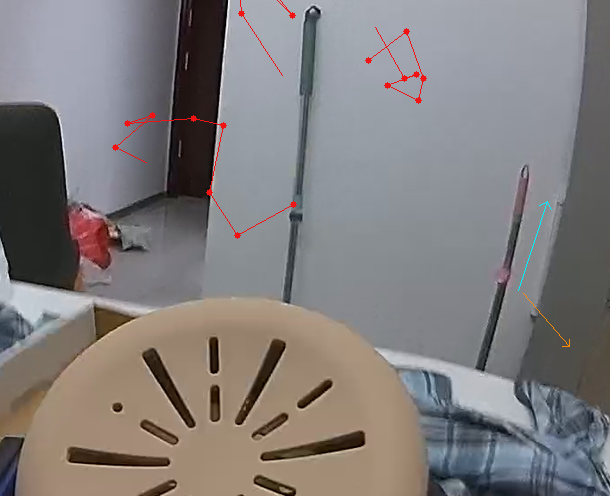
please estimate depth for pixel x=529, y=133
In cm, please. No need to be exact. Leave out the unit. 133
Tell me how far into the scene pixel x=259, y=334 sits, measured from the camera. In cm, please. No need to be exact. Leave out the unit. 11
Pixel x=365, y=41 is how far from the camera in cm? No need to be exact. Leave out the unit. 135
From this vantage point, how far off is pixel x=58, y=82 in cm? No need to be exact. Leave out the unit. 262
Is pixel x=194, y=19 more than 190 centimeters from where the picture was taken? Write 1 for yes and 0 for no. 1
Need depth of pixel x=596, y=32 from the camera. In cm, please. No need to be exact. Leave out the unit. 114
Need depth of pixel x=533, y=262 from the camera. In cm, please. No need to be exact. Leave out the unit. 140
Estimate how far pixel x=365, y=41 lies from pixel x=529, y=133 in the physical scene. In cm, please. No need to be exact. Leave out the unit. 48
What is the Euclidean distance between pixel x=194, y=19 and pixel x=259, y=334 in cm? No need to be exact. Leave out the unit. 433
